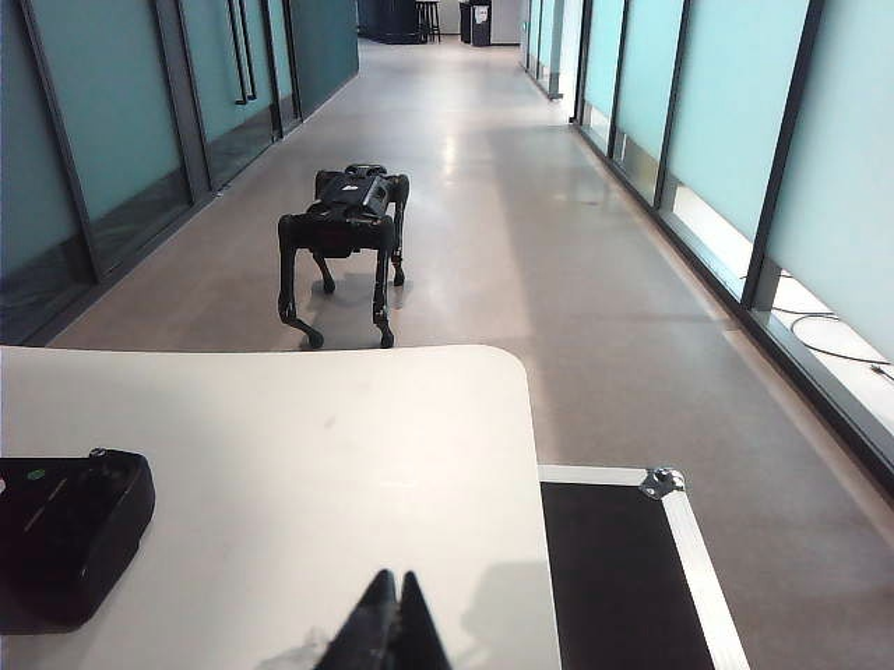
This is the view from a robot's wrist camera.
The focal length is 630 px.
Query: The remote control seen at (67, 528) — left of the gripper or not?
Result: yep
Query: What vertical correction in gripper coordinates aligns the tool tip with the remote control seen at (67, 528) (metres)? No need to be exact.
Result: down 0.20 m
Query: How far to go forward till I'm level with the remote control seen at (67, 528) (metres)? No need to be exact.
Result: 0.18 m
